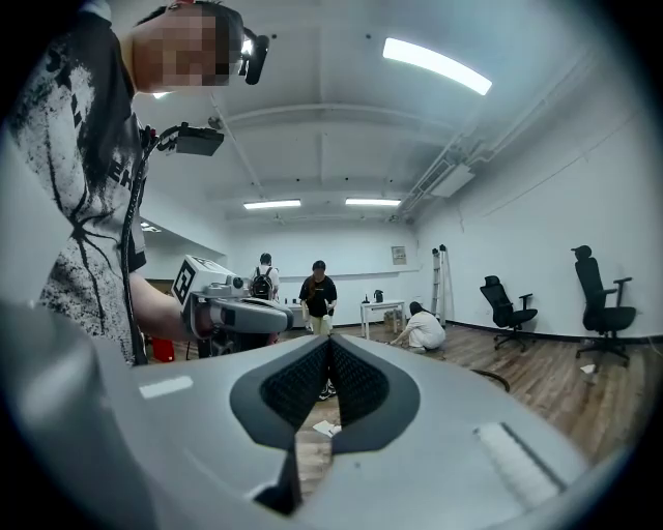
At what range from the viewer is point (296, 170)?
2899mm

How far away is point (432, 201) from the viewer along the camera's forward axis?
3.579 metres

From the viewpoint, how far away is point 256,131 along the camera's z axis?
1.832m

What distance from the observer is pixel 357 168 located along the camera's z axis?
9.607 feet

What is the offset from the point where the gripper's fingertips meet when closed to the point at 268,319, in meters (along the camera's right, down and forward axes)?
(-0.064, 0.015, 0.058)

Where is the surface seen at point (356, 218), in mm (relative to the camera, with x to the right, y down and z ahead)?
(715, -1146, 4328)

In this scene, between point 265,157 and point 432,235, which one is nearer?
point 265,157

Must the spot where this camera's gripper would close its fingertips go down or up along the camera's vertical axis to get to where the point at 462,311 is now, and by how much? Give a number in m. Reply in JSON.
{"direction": "down", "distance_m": 1.070}

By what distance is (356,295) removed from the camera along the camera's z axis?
414.8 centimetres

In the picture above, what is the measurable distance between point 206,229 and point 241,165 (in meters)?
1.792

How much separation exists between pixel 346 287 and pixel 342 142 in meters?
3.322

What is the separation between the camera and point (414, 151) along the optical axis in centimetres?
239.8

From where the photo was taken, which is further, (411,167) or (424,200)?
(424,200)

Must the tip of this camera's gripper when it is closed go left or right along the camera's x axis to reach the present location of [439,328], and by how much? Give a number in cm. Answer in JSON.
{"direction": "right", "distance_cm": 164.3}

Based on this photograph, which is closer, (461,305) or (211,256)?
(461,305)

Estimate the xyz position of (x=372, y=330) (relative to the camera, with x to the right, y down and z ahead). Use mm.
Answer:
(983, 1718, 3529)

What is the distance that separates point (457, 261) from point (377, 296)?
1996 mm

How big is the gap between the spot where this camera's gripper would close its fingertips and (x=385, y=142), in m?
3.165

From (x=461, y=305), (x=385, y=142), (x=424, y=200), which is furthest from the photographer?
(x=424, y=200)

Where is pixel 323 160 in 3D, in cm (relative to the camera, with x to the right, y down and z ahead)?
(-14.4, -183.1, 264.1)

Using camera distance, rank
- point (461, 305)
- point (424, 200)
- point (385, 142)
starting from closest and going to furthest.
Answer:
point (385, 142), point (461, 305), point (424, 200)

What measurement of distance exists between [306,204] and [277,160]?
1398 mm

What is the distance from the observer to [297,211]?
402.3 centimetres

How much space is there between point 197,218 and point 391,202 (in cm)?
429.1

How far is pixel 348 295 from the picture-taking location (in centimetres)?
413.6

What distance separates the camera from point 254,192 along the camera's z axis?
3210mm

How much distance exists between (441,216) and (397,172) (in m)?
1.574
